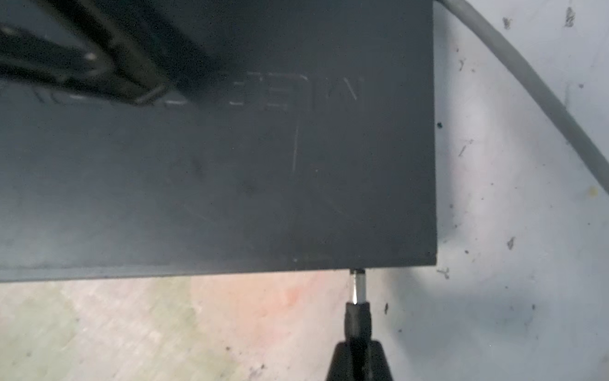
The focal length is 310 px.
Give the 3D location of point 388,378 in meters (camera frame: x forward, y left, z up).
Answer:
(0.078, -0.022, -0.045)

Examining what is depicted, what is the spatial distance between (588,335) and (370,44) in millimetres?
151

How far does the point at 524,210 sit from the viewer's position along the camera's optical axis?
124 mm

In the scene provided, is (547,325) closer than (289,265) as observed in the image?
No

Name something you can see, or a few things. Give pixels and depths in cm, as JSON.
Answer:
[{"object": "single black switch", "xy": [240, 177], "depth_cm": 10.4}]

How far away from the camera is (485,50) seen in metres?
0.125

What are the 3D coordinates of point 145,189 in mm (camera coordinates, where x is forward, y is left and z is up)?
(104, 47, 0)

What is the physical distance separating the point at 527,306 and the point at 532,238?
0.027 meters

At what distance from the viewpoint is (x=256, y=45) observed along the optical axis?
0.355ft

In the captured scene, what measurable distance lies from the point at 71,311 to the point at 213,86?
0.298 feet

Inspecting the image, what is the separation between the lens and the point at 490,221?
0.407 feet

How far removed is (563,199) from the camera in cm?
12.4

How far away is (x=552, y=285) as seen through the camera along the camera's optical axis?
12.3 cm

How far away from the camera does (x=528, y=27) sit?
125mm

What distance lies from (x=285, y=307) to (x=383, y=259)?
0.150ft

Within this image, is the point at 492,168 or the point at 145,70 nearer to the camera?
the point at 145,70

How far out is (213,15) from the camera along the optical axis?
10.9 cm
